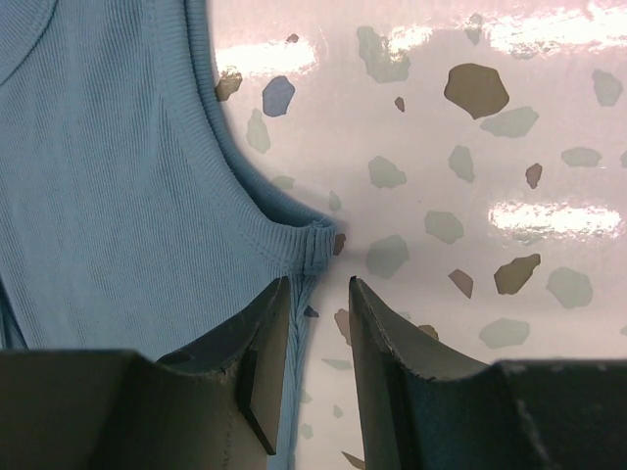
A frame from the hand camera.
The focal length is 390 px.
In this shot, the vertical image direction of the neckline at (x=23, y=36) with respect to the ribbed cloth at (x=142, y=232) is up.
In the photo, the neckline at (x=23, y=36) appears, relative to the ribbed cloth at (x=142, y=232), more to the left.
